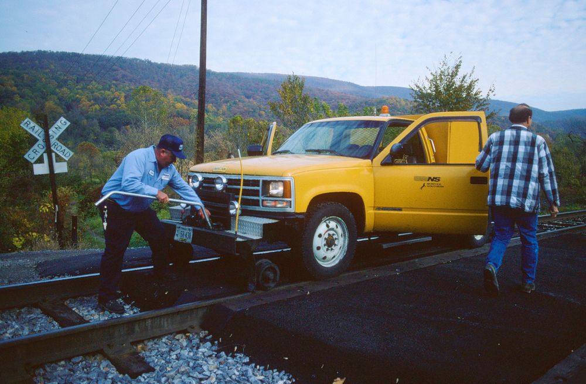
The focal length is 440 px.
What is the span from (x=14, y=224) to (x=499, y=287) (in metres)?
17.7

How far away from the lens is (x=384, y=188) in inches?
233

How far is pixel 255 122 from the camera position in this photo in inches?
1859

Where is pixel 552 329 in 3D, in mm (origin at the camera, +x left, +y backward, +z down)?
(-2337, -3980, 1241)

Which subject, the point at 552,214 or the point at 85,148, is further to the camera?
the point at 85,148

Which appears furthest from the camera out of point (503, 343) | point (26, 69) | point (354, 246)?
point (26, 69)

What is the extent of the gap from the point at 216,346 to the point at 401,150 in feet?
11.6

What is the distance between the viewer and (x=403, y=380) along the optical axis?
3.06 metres

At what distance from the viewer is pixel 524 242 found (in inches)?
199

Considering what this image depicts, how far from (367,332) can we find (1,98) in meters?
62.4

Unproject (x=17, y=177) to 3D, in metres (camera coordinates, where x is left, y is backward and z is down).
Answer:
(16.05, -25.72, -0.82)

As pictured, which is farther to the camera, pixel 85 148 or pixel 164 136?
pixel 85 148

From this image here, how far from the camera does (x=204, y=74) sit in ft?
59.1

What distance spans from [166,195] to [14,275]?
10.9 ft

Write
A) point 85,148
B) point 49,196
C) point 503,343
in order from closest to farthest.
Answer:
point 503,343 → point 49,196 → point 85,148

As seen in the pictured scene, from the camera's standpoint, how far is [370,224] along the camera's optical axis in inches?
234

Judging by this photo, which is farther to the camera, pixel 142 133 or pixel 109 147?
pixel 109 147

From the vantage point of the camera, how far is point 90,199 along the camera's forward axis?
31.8 meters

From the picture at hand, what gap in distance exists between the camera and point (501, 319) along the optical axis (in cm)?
422

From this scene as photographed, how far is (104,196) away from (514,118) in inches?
179

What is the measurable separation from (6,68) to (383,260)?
7563cm

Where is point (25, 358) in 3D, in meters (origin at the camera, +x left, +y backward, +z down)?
(2.02, -3.33, 1.26)

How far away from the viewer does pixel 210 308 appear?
4.41m
